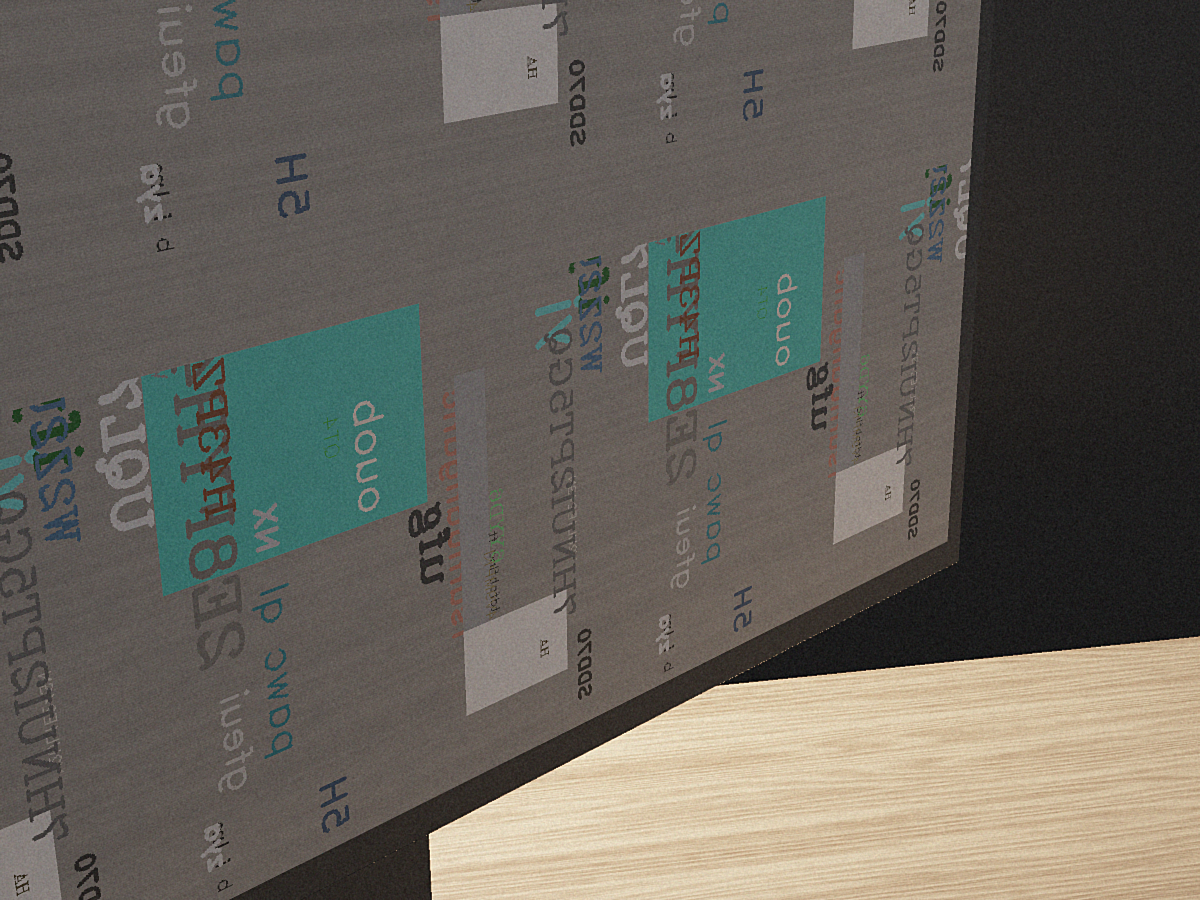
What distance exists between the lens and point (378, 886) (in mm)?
524

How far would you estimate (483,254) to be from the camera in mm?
481

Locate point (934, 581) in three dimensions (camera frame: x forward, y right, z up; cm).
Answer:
(116.0, 21.0, -8.2)

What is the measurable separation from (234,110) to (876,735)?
20.33 inches

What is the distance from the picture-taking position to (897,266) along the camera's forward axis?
2.024 feet

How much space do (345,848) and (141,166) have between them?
0.196 m

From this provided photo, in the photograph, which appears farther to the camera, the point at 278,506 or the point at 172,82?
the point at 278,506

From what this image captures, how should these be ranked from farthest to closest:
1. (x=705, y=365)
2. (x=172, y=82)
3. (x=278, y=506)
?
(x=705, y=365)
(x=278, y=506)
(x=172, y=82)

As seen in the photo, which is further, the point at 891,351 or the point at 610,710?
the point at 891,351

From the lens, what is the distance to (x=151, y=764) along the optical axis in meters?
0.443

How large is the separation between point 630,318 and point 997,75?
0.596 meters

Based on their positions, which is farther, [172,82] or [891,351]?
[891,351]

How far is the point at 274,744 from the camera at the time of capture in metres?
0.470

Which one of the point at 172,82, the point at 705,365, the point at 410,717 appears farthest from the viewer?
the point at 705,365

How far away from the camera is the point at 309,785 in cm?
48.2

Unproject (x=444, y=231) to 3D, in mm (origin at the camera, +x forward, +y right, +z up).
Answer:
(469, -39, 55)

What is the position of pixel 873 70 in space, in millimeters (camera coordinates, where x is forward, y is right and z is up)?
(581, 86, 119)

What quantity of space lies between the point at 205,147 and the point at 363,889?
0.723 ft

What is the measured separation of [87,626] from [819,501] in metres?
0.274

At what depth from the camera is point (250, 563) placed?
450mm

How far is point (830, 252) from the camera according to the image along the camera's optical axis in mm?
588

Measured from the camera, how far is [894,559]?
0.659m

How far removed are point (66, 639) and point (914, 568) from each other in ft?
1.135
